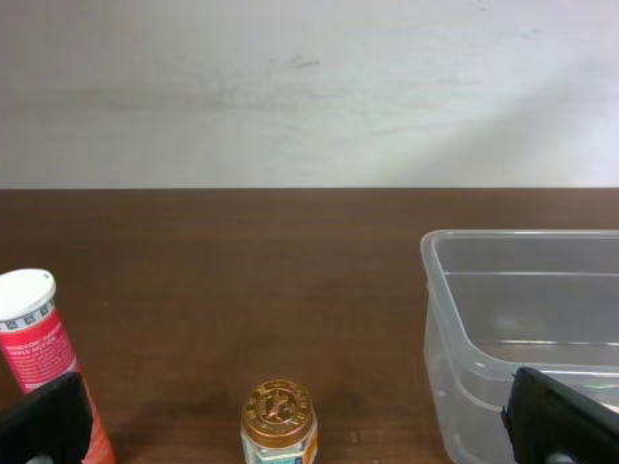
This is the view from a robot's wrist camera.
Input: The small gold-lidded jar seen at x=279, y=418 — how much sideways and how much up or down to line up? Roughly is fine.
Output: Left by 1cm; down by 12cm
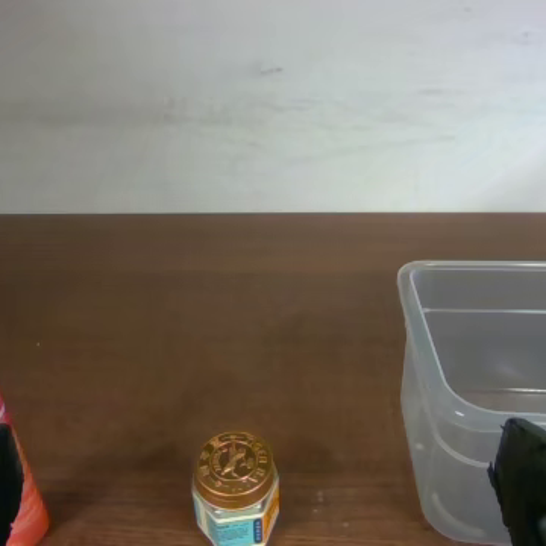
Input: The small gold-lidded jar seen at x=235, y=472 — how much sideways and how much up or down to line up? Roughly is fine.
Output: Left by 1cm; down by 12cm
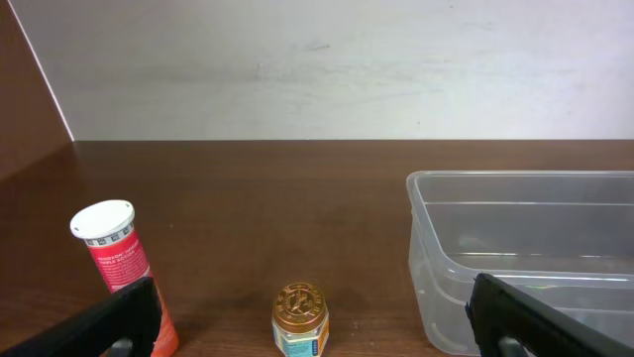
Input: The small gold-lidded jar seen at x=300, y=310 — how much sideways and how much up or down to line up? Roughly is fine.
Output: Left by 1cm; down by 12cm
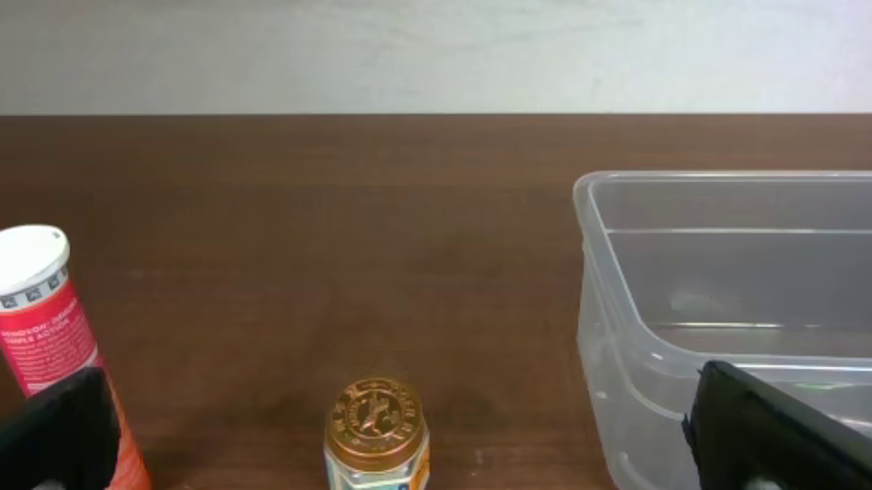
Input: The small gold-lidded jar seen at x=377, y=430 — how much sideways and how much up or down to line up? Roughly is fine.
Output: Left by 1cm; down by 12cm
